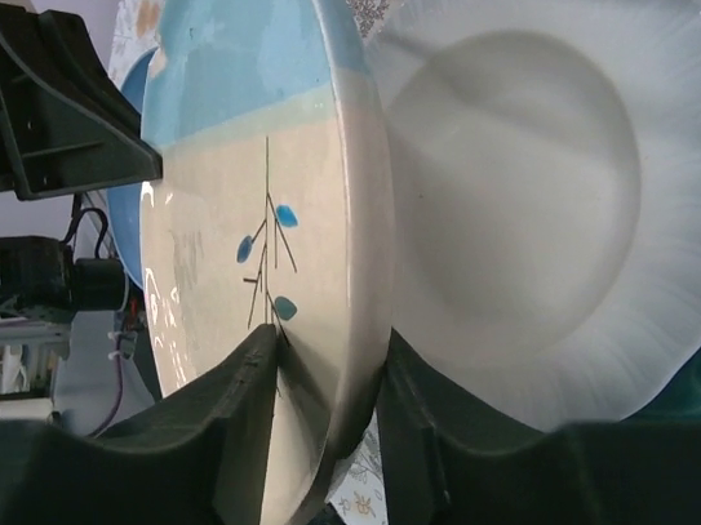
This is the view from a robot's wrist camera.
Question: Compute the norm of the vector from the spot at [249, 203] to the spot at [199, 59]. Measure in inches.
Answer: 3.0 in

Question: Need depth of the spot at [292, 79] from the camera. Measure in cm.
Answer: 13.6 cm

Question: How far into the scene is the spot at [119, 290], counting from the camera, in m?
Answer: 0.569 m

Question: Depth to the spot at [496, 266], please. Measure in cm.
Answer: 20.9 cm

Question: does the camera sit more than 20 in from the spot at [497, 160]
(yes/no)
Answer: no

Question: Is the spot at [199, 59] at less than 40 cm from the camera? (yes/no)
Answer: yes

